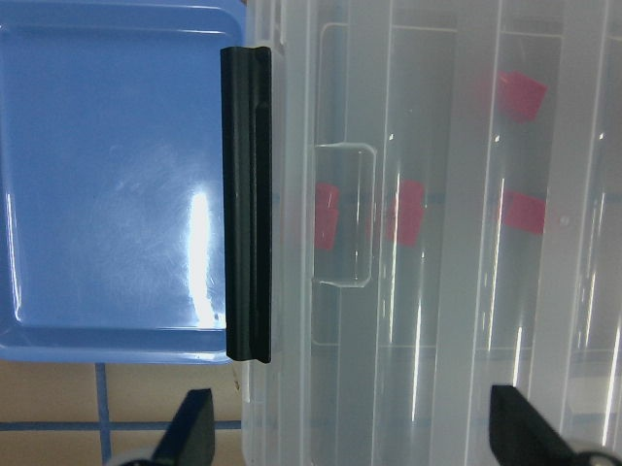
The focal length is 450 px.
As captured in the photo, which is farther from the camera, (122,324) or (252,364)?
(122,324)

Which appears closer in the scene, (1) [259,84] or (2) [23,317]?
(1) [259,84]

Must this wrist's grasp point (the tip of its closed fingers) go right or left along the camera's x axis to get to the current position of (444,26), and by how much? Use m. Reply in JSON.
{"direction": "right", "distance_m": 0.107}

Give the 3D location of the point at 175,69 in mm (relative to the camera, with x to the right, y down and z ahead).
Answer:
(-126, -151, 411)

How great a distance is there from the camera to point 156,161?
0.423 m

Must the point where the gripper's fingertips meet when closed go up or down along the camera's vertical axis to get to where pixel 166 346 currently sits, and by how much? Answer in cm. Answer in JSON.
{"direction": "down", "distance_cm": 5.0}

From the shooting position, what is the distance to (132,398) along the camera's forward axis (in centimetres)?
46.2

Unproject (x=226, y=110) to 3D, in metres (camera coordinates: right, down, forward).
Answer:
(-0.047, -0.068, 0.246)

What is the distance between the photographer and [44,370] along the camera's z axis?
455 millimetres

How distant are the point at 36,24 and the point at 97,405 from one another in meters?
0.370

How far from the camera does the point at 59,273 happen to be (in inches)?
17.24

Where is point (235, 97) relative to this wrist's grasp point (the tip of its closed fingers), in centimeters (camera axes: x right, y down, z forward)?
(-5.4, -13.1, 8.2)

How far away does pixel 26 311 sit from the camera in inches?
17.46

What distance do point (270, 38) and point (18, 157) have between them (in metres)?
0.307

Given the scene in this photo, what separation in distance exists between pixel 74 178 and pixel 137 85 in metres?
0.105

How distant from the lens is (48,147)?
0.419m

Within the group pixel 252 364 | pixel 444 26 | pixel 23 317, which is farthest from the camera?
pixel 23 317

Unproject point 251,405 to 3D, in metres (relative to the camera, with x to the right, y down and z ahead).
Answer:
(-0.038, 0.105, 0.278)

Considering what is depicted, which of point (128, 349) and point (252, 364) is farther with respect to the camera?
point (128, 349)

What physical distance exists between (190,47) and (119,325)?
27.6 centimetres

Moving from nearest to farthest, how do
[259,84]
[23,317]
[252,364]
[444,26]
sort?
[259,84] → [252,364] → [444,26] → [23,317]

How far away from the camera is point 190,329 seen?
451 mm

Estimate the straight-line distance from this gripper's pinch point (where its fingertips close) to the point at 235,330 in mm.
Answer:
116

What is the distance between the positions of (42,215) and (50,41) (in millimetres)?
159

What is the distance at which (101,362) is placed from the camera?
0.455 metres

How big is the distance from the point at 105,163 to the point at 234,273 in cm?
23.9

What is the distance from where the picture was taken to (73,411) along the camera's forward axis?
46.3cm
